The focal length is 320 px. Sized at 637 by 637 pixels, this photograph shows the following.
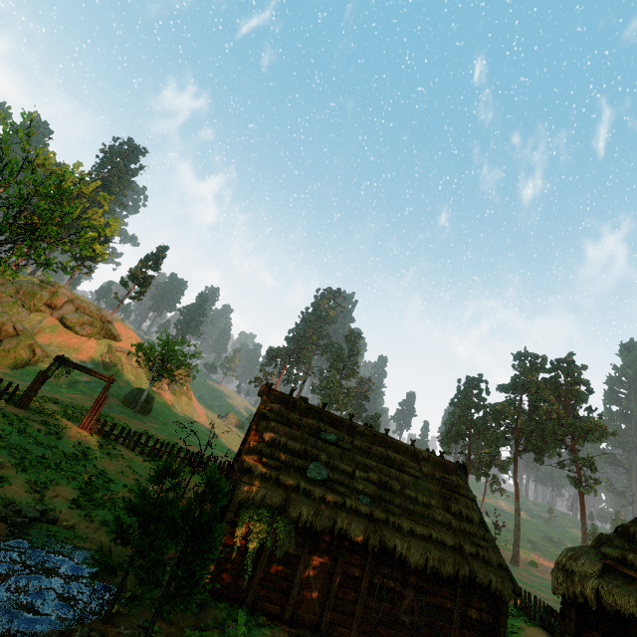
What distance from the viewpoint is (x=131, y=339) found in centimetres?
5275

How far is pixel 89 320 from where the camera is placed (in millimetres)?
47188

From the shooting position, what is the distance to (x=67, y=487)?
50.7 ft

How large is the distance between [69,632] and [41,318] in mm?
51055

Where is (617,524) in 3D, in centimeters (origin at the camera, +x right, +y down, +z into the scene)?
(6961, 4783, 7412)

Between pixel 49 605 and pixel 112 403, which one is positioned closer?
pixel 49 605

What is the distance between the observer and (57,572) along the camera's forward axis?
32.5ft

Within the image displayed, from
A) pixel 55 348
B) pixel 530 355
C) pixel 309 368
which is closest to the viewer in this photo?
pixel 55 348

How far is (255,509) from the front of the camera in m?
11.9

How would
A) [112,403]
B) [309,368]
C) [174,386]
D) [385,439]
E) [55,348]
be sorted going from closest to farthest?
[385,439] < [112,403] < [55,348] < [174,386] < [309,368]

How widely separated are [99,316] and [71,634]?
51.3 meters

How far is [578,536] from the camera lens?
255 ft

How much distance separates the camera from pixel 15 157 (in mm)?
19047

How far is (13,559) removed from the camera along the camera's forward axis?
31.7ft

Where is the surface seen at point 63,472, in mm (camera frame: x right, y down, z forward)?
(-12875, 7755, 16062)

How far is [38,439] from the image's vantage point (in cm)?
1669

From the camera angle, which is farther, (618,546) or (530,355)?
(530,355)

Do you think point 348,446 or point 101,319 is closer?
point 348,446

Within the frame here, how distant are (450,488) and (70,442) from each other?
70.5 feet

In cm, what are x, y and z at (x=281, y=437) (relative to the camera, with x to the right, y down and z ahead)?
(-170, 542, 1452)

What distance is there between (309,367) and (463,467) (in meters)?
60.5

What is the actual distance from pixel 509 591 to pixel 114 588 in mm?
14612

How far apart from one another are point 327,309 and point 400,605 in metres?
66.7
